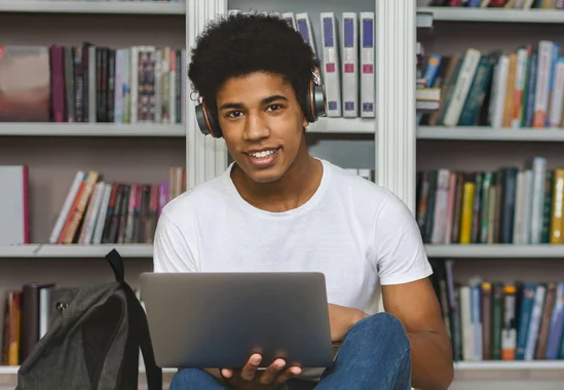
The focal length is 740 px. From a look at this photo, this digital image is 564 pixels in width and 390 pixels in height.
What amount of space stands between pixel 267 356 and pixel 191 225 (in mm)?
361

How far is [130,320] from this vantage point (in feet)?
4.06

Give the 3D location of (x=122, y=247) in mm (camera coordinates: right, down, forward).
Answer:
(-479, 159, 2232)

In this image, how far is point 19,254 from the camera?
222 centimetres

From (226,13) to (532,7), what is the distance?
1.01 metres

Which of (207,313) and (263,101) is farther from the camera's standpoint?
(263,101)

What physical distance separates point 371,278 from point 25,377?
0.62 m

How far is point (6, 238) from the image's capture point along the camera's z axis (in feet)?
7.42

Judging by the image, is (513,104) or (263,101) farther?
(513,104)

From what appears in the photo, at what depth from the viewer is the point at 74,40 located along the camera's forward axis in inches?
96.7

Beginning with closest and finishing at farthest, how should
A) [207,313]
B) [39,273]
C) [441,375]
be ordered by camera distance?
[207,313]
[441,375]
[39,273]

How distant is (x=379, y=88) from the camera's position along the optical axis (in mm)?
2051

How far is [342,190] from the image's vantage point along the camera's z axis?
138 centimetres

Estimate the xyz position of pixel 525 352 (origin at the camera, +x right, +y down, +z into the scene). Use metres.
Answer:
(0.77, 0.50, 2.36)

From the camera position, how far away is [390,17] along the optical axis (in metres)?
2.04

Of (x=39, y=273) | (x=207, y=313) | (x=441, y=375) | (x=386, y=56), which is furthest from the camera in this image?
(x=39, y=273)

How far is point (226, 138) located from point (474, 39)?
4.83ft

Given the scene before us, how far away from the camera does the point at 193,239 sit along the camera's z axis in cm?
136

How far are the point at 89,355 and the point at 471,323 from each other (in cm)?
147

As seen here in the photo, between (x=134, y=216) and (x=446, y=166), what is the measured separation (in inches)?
41.7

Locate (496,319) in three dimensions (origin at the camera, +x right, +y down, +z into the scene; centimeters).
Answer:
(68, 40, 236)

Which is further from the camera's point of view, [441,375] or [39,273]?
[39,273]

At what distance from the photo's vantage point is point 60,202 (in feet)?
8.09
